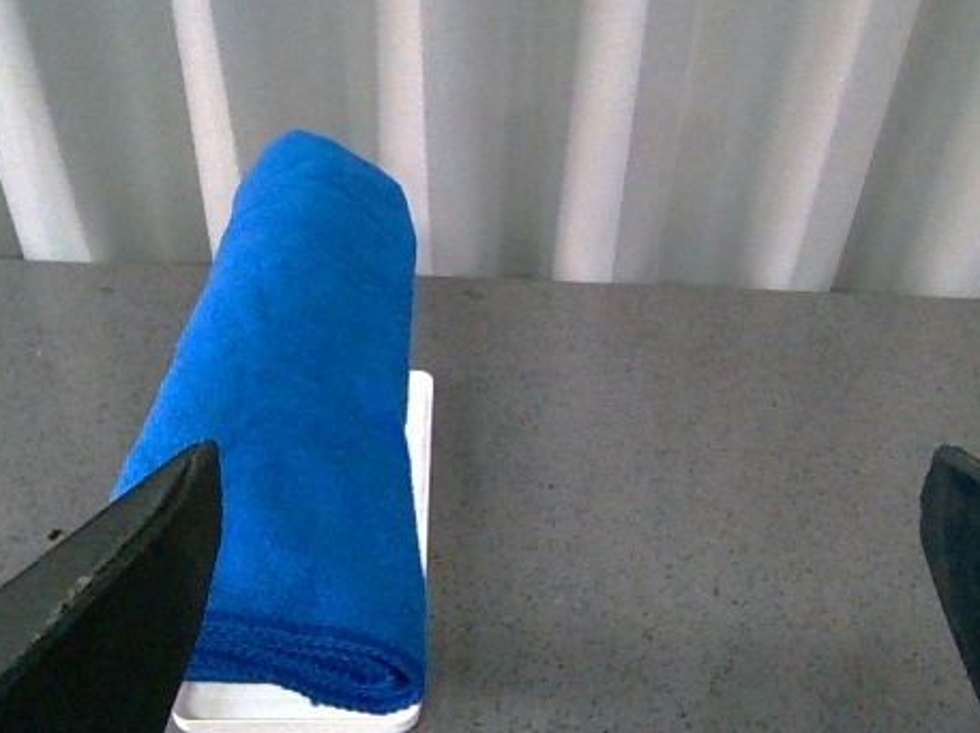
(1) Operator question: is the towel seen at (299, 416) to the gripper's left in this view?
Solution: Yes.
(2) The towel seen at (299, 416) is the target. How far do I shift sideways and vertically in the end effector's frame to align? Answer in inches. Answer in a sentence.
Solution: Move the gripper 2.9 inches to the left and 4.5 inches down.
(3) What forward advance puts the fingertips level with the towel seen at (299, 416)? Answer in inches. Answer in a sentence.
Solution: Along the tool axis, the towel seen at (299, 416) sits beyond the tool tip by 6.3 inches.
